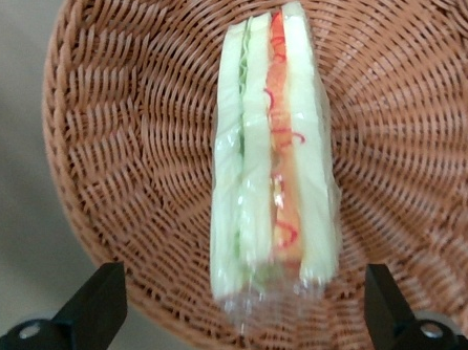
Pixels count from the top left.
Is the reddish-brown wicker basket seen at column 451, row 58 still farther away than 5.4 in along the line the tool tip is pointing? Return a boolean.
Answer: False
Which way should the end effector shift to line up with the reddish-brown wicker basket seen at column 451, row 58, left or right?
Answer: Pretty sure it's right.
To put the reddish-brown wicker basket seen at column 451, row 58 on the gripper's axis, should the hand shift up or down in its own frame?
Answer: You'd move up.
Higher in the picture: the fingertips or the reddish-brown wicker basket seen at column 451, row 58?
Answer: The reddish-brown wicker basket seen at column 451, row 58 is higher in the picture.
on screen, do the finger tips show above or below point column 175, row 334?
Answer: The finger tips appear above point column 175, row 334 in the photo.
